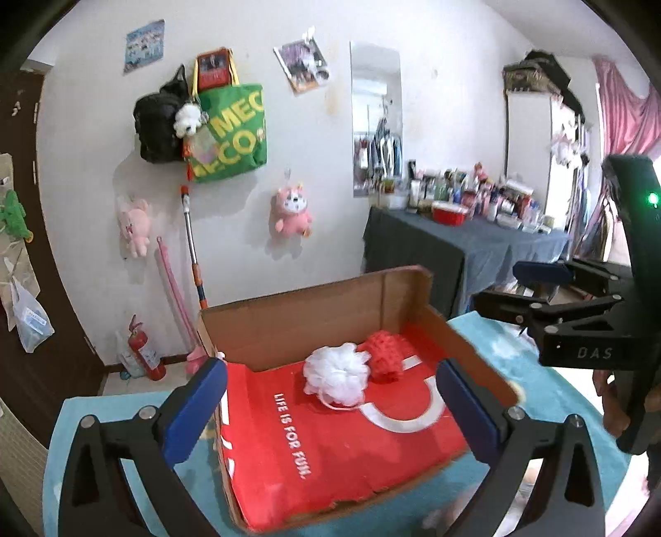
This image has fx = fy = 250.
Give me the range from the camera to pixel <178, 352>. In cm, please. Around 128.0 centimetres.
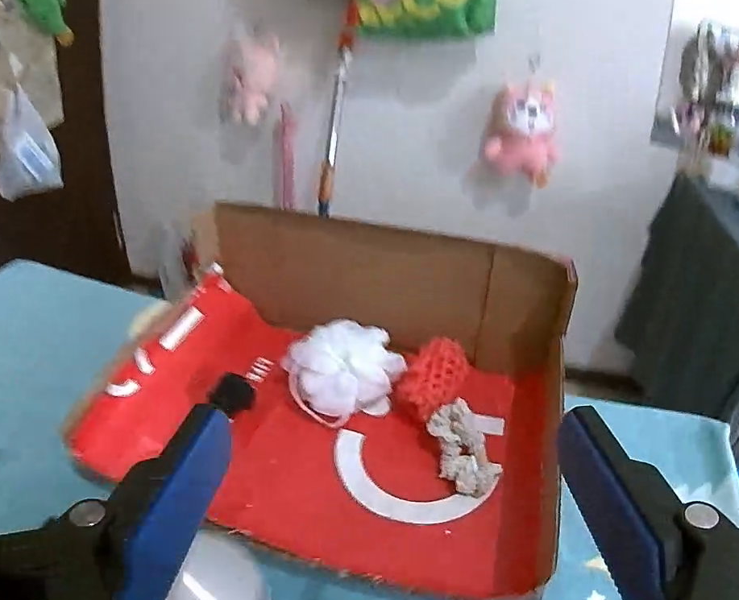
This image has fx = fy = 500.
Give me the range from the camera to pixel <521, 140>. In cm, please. Around 110.3 centimetres.
